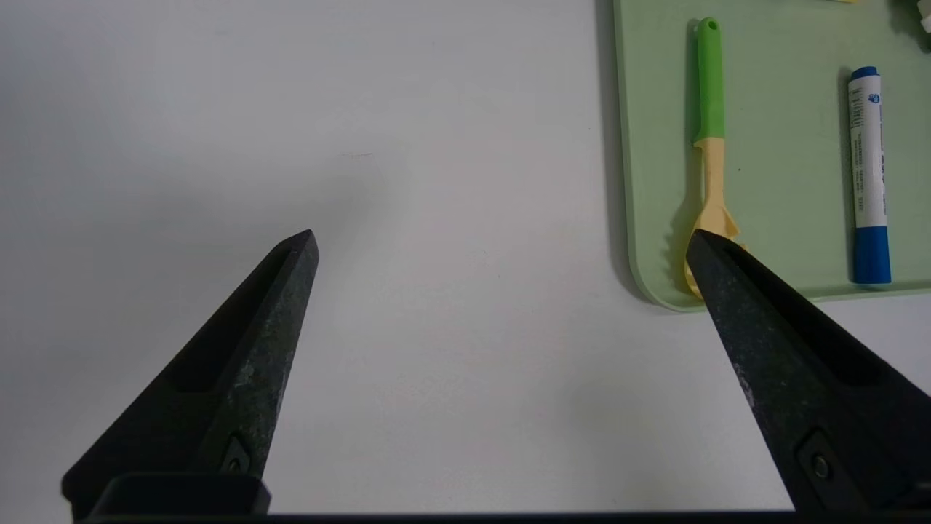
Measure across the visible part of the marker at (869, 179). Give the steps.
Physical size ≈ 14.2 cm
Edges: (866, 67), (872, 283)
Size in the image = √((872 - 866)² + (283 - 67)²) = 216 px
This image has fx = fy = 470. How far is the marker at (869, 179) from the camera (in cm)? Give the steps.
Distance = focal length · physical size / size in the image = 470 · 14.2 / 216 = 30.9 cm
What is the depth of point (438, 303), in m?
0.25
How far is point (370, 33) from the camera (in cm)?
25.0
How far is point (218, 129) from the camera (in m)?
0.23
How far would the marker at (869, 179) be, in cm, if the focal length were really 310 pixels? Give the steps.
Distance = focal length · physical size / size in the image = 310 · 14.2 / 216 = 20.4 cm
